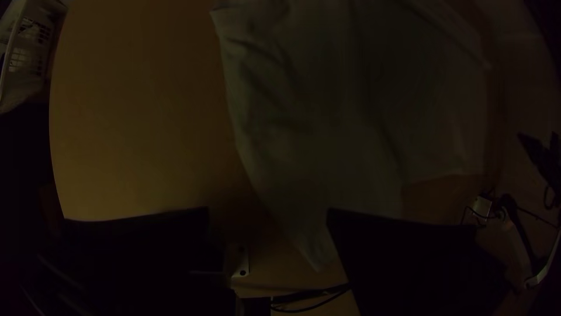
Does the spot at pixel (362,44) or the spot at pixel (336,305) sit farther from the camera? Return JSON.
Answer: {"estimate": "spot at pixel (336,305)"}
how far the spot at pixel (285,175) from the spot at pixel (208,173)
Measure in inches. Return JSON.
Answer: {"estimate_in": 3.3}
Where along the depth axis is the spot at pixel (193,17), counting from the camera in inches? Return JSON.
Answer: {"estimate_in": 6.8}
At what distance from the camera does the spot at pixel (208,173) appear in inches? Return JSON.
Answer: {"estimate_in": 8.3}
